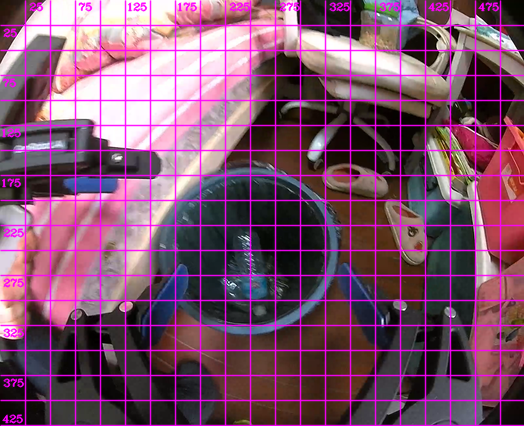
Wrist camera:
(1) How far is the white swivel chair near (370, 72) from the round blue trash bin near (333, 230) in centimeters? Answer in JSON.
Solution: {"estimate_cm": 38.3}
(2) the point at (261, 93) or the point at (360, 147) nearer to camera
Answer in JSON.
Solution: {"estimate": "point at (261, 93)"}
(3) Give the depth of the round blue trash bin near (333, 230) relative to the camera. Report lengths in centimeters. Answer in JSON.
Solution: {"estimate_cm": 28.7}
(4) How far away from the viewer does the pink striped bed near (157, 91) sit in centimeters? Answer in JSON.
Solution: {"estimate_cm": 29.0}
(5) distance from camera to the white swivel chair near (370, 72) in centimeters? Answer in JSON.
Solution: {"estimate_cm": 33.9}
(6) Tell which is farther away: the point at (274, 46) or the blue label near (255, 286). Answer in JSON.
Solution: {"estimate": "point at (274, 46)"}
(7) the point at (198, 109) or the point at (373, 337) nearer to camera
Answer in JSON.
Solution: {"estimate": "point at (373, 337)"}
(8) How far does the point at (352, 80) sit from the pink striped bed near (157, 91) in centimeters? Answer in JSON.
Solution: {"estimate_cm": 43.3}
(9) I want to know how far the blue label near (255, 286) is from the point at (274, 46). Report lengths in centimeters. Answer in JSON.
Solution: {"estimate_cm": 80.6}
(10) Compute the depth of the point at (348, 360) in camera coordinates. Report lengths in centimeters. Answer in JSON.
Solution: {"estimate_cm": 40.0}
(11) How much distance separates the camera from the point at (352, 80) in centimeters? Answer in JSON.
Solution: {"estimate_cm": 38.2}
